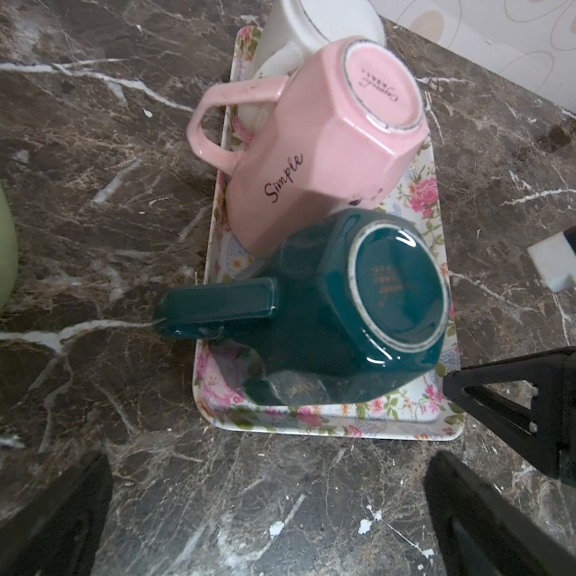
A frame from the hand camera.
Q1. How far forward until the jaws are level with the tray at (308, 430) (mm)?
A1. 78

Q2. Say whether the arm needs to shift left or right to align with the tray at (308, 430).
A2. right

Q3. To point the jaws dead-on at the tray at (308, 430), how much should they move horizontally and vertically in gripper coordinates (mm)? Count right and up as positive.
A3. 27, -73

